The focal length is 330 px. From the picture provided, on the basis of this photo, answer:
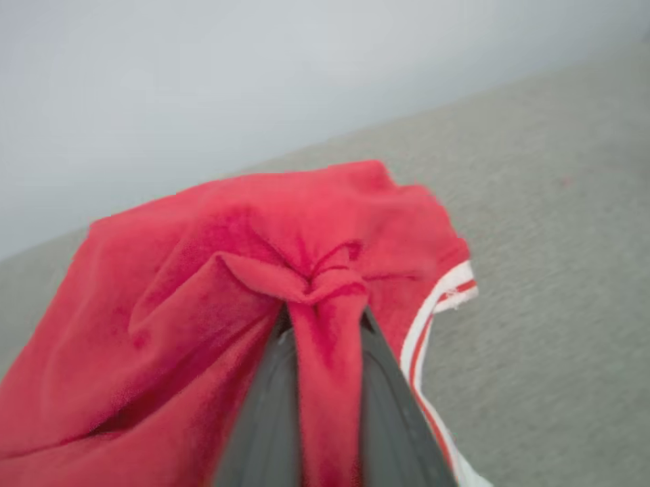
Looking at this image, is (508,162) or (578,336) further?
(508,162)

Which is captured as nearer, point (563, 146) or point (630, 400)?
point (630, 400)

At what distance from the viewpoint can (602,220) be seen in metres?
0.218

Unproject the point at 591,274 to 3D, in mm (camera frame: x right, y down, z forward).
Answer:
(161, 19, 199)

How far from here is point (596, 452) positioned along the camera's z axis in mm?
155

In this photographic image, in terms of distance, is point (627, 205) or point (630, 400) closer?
point (630, 400)

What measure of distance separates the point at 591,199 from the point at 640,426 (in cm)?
14.4

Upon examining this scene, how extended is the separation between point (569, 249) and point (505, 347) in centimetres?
8.1

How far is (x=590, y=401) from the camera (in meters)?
0.165

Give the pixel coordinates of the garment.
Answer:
[200,284]

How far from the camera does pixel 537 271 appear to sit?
8.04 inches

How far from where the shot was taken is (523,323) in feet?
0.620

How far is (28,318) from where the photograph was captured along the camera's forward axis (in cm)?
24.2

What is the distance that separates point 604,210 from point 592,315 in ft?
0.273

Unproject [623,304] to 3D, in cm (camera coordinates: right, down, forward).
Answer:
(17.1, 3.5, 18.8)

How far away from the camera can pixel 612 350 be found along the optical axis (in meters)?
0.176

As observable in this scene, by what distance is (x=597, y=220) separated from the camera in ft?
0.718

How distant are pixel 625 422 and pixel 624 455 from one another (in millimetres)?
15
